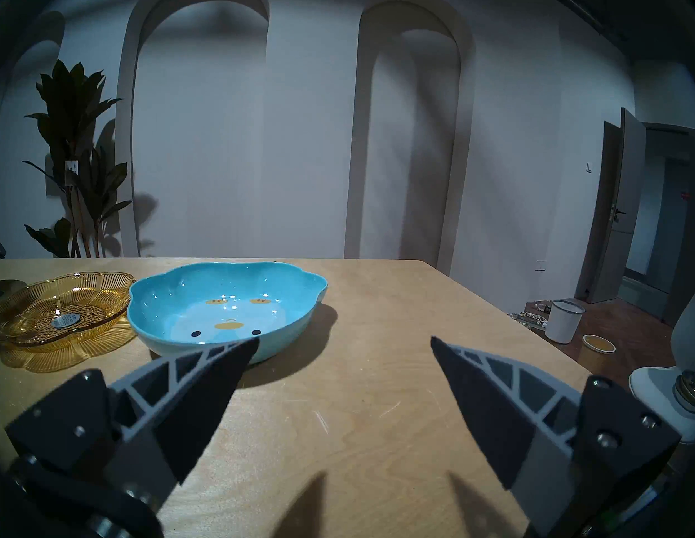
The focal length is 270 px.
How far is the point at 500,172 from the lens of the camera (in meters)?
1.789

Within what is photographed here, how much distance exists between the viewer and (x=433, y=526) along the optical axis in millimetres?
130

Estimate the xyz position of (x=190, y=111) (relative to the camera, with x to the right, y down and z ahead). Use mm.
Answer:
(-909, -918, 1407)

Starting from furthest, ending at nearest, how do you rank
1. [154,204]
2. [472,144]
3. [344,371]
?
1. [472,144]
2. [154,204]
3. [344,371]

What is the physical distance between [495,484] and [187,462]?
0.633ft

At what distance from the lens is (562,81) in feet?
6.228

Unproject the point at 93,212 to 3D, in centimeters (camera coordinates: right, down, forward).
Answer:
(-132.8, -29.5, 119.2)

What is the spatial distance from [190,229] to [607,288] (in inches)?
156.38

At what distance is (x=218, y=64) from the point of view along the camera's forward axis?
4.466 feet

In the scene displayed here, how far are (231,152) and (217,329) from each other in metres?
1.538

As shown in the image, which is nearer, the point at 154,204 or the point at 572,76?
the point at 154,204

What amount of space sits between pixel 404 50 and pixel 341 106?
0.676m

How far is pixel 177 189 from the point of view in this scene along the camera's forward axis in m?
1.519

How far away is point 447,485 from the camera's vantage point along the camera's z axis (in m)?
0.157

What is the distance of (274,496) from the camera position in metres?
0.145

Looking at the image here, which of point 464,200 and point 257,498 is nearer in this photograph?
point 257,498

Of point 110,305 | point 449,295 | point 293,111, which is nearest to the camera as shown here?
point 110,305

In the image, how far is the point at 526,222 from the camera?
77.69 inches

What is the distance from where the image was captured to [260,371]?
255 millimetres

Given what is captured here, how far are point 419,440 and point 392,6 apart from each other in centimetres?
225.5

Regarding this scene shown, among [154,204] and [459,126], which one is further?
[459,126]

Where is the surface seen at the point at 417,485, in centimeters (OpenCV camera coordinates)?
(4.6, 14.1, 15.7)

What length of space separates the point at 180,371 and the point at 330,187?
1.561 meters
